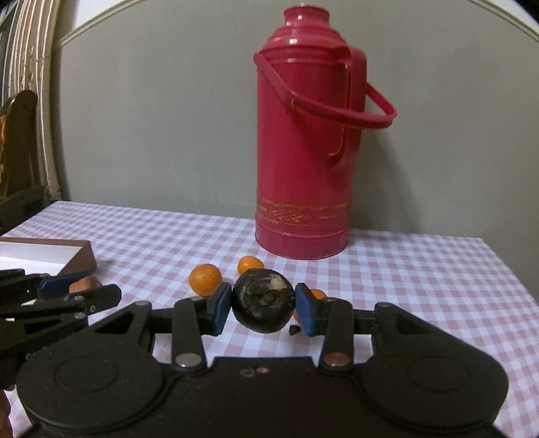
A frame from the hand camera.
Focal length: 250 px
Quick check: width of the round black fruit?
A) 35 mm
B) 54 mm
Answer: A) 35 mm
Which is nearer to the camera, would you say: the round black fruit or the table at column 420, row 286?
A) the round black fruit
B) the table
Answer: A) the round black fruit
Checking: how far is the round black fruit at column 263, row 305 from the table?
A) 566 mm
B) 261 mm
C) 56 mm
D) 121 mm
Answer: B) 261 mm
